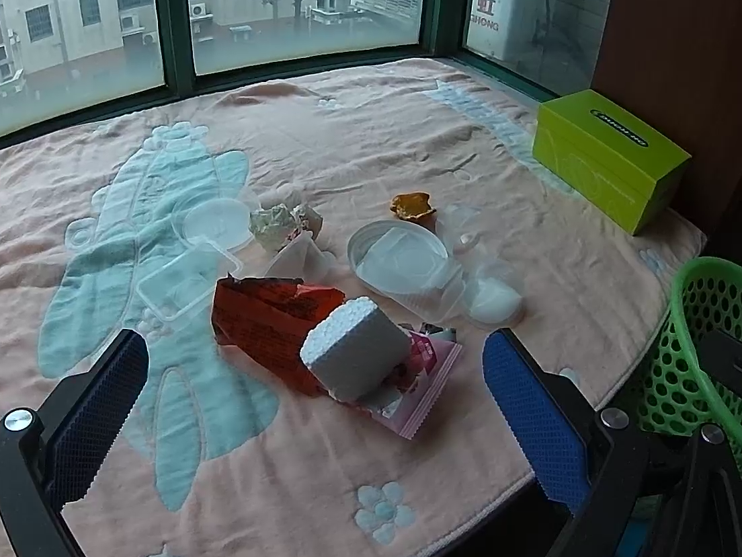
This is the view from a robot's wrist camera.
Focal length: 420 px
**If the red wrapper at 266,321 were moved halfway toward the pink wrapper at 424,382, would it then be right of the pink wrapper at 424,382 in the camera's view?**
no

**Sweeping your eyes across the image from left to right, which do you reach first, the red wrapper at 266,321 or the pink wrapper at 424,382?**
the red wrapper

